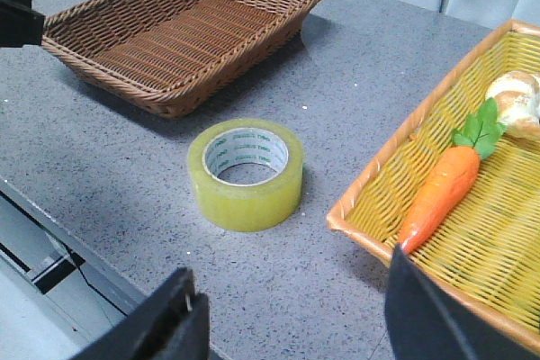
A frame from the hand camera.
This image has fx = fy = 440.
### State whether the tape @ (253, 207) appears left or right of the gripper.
left

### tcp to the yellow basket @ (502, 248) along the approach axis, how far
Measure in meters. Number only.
0.250

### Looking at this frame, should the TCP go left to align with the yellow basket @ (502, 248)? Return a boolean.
false

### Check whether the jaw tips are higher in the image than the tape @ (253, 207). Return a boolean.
false

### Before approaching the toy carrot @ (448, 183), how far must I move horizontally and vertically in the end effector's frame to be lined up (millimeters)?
144 to the right, 79 down

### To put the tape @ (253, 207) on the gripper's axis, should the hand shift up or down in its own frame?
down

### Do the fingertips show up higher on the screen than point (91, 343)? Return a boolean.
true

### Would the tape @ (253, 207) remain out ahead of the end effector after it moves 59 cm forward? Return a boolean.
false

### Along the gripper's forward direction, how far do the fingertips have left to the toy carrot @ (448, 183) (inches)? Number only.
11.1

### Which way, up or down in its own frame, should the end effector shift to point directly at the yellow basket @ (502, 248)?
down

